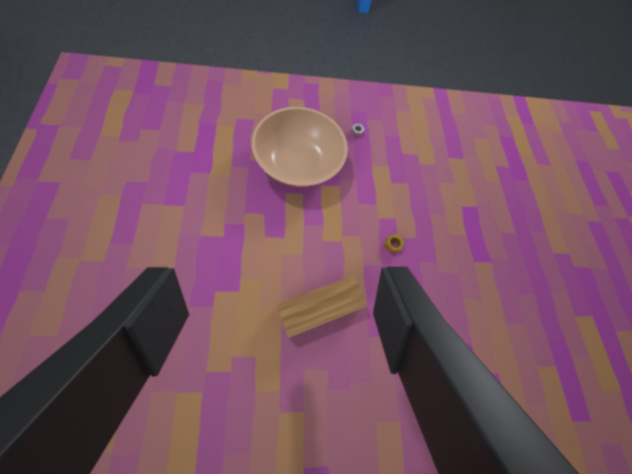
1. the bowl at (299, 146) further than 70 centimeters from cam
No.
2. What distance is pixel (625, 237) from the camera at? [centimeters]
30.2 centimeters.
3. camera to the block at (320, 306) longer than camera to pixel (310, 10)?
No.
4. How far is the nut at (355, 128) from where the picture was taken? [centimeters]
It's 30.4 centimeters away.
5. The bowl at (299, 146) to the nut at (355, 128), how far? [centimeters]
Approximately 7.5 centimeters.
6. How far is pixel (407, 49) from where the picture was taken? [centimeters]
143.5 centimeters or so.
